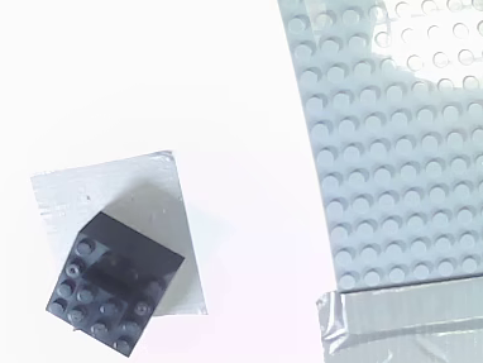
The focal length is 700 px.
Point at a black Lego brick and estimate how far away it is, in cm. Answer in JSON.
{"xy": [118, 273], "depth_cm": 21.6}
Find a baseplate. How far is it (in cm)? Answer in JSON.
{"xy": [427, 87], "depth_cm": 18.7}
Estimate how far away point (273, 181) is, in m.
0.211
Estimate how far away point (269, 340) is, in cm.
23.3
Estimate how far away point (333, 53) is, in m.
0.190
